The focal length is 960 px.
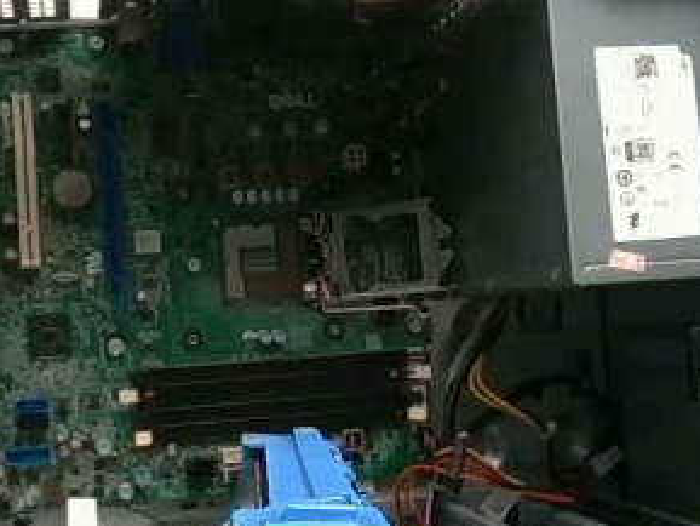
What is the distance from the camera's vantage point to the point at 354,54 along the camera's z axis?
514 millimetres

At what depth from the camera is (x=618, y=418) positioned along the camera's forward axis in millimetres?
545

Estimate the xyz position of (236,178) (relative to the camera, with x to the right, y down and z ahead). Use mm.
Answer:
(-59, -43, 489)

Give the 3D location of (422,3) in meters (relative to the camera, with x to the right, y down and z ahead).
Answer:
(0.030, -0.111, 0.422)

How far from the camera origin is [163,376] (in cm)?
47.2

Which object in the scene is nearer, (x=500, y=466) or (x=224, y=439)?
(x=224, y=439)

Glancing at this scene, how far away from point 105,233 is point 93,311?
0.039m

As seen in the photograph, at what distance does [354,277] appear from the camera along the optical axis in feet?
1.652

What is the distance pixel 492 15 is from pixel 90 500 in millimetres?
281

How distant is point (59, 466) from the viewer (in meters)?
0.458

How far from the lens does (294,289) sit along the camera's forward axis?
1.631 feet

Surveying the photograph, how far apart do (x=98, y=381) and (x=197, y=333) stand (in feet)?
0.182

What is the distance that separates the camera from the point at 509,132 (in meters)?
0.428

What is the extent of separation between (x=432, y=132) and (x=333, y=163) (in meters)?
0.054

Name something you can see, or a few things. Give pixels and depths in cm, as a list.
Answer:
- grey power-supply box [645,127]: 39.9 cm
- green motherboard [185,248]: 48.3 cm

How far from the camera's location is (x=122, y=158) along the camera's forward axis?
1.566 feet

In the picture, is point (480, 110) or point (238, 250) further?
point (238, 250)
